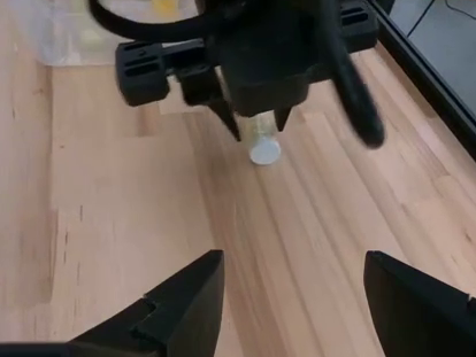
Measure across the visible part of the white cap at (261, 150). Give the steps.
Real span ≈ 2.8 cm
Opposite edges: (250, 150), (279, 150)
Span in the image = 279 - 250 = 29 px
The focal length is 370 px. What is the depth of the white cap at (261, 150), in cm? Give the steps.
Depth = focal length · real span / span in the image = 370 · 2.8 / 29 = 35.7 cm
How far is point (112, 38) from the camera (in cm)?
36.6
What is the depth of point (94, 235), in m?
0.27
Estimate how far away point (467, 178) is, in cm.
36.5
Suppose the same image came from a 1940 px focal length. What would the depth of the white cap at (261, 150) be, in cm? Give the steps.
Depth = focal length · real span / span in the image = 1940 · 2.8 / 29 = 187.3 cm
